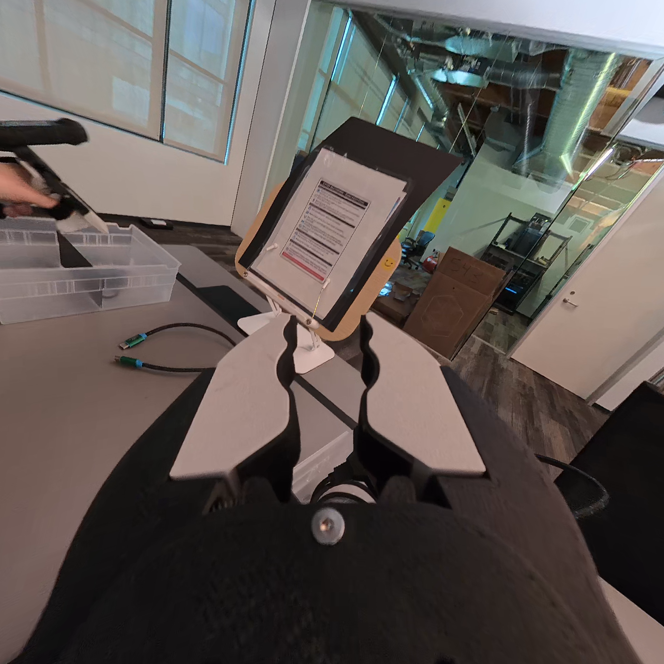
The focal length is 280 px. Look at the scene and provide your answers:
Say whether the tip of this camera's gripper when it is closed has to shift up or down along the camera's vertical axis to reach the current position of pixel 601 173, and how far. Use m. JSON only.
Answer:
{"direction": "up", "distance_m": 2.144}

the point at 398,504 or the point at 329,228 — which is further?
the point at 329,228

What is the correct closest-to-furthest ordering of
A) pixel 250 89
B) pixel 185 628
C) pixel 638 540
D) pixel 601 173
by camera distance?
pixel 185 628, pixel 638 540, pixel 250 89, pixel 601 173

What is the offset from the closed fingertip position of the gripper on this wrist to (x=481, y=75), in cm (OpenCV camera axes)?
(180.7, -309.0, 321.9)

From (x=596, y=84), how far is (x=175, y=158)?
4.353m

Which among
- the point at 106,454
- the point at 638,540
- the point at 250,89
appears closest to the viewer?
the point at 106,454

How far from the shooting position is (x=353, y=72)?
3972 mm

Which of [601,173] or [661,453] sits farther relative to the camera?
[601,173]

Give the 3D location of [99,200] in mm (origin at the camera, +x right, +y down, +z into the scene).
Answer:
(-2083, -1178, 2495)

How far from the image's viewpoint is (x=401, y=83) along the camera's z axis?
4.837 meters

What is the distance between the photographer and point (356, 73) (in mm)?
4031

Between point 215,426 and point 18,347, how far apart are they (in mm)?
565

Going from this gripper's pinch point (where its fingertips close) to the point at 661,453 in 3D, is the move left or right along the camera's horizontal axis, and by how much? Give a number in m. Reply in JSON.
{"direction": "right", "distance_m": 0.684}

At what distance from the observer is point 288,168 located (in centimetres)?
345.5

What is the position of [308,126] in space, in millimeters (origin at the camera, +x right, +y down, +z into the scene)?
(-326, -2869, 3887)

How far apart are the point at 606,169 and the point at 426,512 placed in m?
5.558

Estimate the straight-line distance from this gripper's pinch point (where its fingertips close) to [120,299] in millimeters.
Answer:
601

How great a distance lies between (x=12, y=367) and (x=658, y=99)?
415.0cm

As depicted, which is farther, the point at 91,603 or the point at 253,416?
the point at 253,416

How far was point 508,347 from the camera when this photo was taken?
4022mm

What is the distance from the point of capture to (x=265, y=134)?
3108 millimetres

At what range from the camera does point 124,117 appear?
2376mm

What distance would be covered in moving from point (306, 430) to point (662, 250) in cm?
408.4

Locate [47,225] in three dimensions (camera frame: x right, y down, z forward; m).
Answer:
(-0.574, -0.216, 0.563)

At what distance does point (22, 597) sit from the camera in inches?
9.37

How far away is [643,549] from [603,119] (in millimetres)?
5171

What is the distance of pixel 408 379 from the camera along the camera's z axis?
8.8 cm
